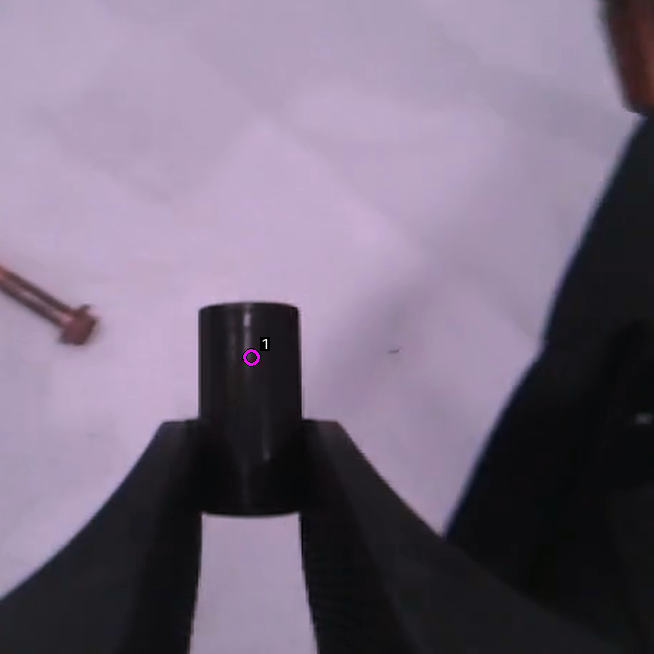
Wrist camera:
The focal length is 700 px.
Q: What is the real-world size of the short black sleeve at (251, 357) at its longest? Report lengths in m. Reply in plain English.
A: I make the short black sleeve at (251, 357) about 0.033 metres.
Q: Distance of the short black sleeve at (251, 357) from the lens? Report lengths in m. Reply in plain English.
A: The depth is 0.112 metres.
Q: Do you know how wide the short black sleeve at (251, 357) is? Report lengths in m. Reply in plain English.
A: About 0.017 metres across.
